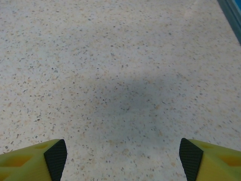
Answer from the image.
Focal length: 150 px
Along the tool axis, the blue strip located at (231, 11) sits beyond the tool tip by 24.2 centimetres.
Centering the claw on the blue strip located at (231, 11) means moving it 20.3 centimetres to the right and 8.6 centimetres up.
